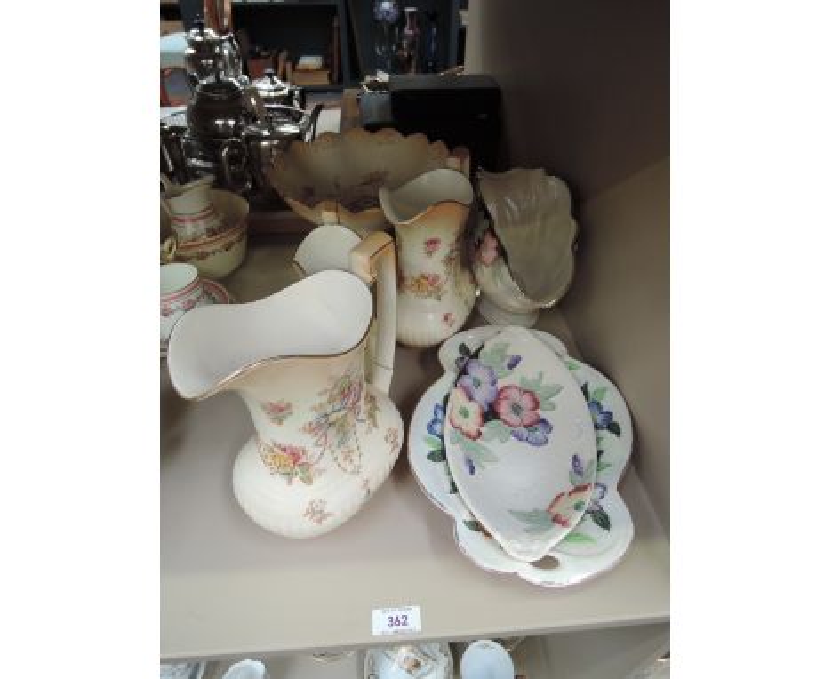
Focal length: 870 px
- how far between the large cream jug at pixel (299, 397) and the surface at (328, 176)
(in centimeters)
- Estimated: 60.4 centimeters.
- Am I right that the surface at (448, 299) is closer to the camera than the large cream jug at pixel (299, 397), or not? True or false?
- false
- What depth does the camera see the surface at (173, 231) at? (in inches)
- 50.4 inches.
